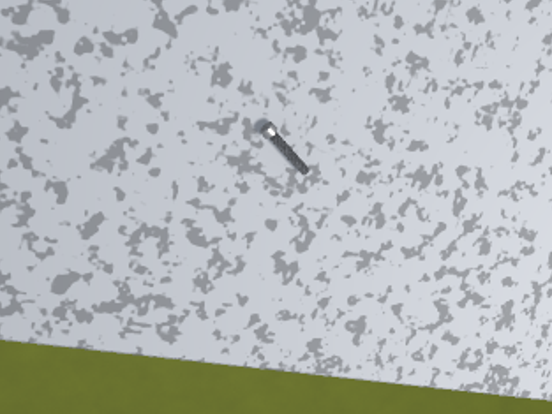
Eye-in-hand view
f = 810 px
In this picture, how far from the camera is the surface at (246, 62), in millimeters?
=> about 464 millimeters
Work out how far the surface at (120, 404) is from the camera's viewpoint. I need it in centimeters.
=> about 134.1 centimeters
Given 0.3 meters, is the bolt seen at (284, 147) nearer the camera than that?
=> nope
